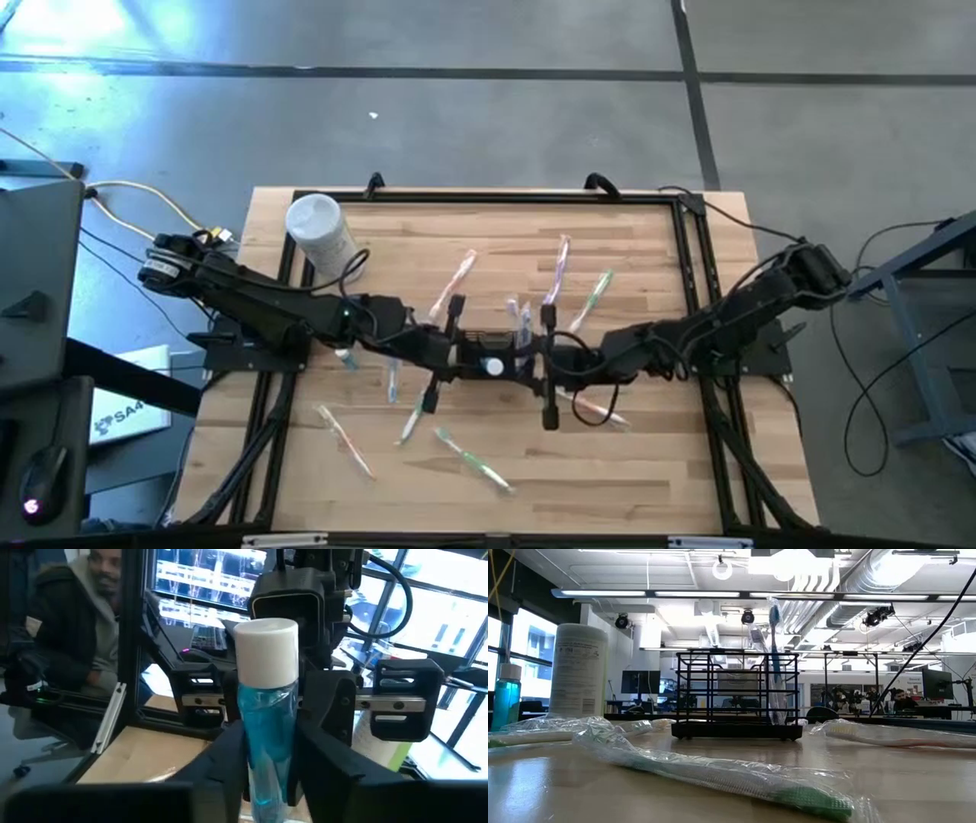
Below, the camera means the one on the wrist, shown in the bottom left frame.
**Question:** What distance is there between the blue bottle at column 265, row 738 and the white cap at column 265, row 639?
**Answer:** 37mm

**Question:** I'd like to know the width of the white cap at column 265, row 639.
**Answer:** 21mm

